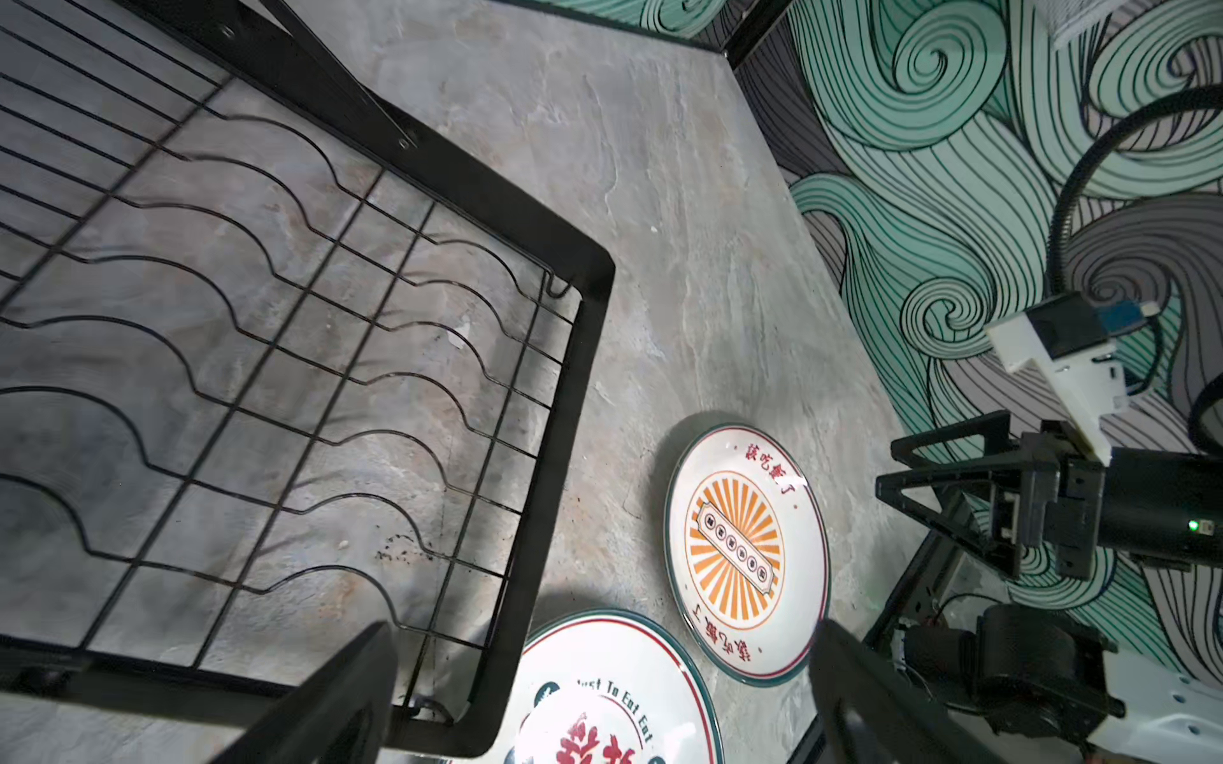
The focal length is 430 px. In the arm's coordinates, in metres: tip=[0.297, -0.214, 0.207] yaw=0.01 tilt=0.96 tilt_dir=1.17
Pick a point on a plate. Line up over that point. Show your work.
Plate: pixel (745, 545)
Going straight down, the gripper lands at: (444, 598)
Error right in the picture ≈ 0.259 m
Error up in the picture ≈ 0.033 m
Picture right, in the arm's axes = (cos(yaw), sin(yaw)) = (cos(0.01), sin(0.01)) = (1.000, 0.010)
Picture up, in the arm's axes = (-sin(yaw), cos(yaw)) = (-0.010, 1.000)
Move = error right × picture right + error up × picture up = 0.259 × (1.000, 0.010) + 0.033 × (-0.010, 1.000) = (0.259, 0.036) m
Goal = tip + move = (0.297, -0.214) + (0.259, 0.036) = (0.556, -0.178) m
Distance to move = √(0.259² + 0.036²) = 0.261 m
Lined up to begin with (within 0.02 m)? 0.261 ≥ 0.02, so no
